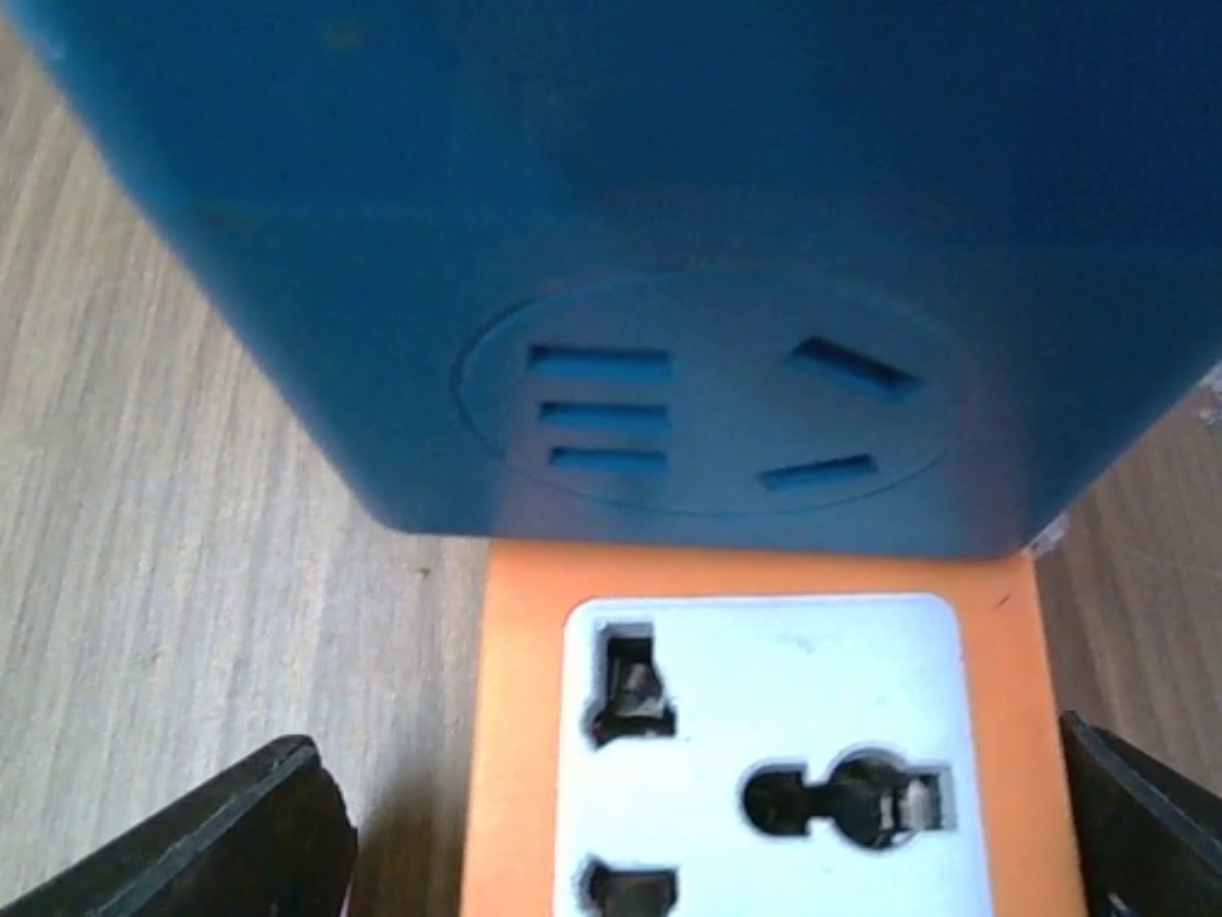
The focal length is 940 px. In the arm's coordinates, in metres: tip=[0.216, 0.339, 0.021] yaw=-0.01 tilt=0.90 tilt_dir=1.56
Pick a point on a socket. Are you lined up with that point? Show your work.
Socket: pixel (771, 855)
Where the gripper would land if it went straight down: (692, 787)
Error right in the image ≈ 0.006 m
Error up in the image ≈ -0.007 m
Image right, in the arm's axes = (cos(yaw), sin(yaw)) = (cos(-0.01), sin(-0.01)) = (1.000, -0.010)
Image up, in the arm's axes = (-sin(yaw), cos(yaw)) = (0.010, 1.000)
Move = error right * image right + error up * image up = 0.006 * (1.000, -0.010) + (-0.007) * (0.010, 1.000) = (0.006, -0.007) m
Goal = tip + move = (0.216, 0.339) + (0.006, -0.007) = (0.222, 0.332) m
Length of the move = sqrt(0.006^2 + (-0.007)^2) = 0.009 m
Lined up (within 0.02 m)? 0.009 < 0.02, so yes
